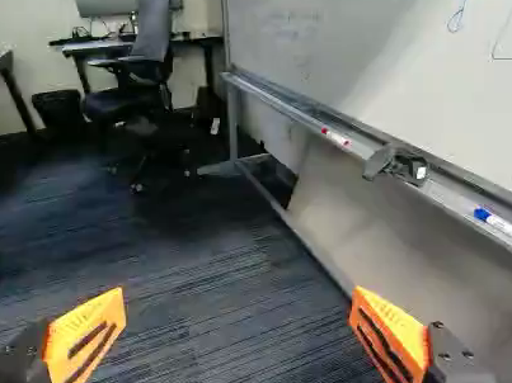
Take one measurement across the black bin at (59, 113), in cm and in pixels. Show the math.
Real size ≈ 39.1 cm
Edges: (55, 91), (64, 138)
Apparent size = √((64 - 55)² + (138 - 91)²) = 48 px
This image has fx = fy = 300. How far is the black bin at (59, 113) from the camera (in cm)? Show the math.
Distance from the camera = focal length · real size / apparent size = 300 · 39.1 / 48 = 244.4 cm
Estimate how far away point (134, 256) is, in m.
1.487
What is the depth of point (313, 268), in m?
1.381
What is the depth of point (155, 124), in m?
1.927
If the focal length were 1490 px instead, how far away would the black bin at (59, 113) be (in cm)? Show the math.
Distance from the camera = focal length · real size / apparent size = 1490 · 39.1 / 48 = 1213.7 cm
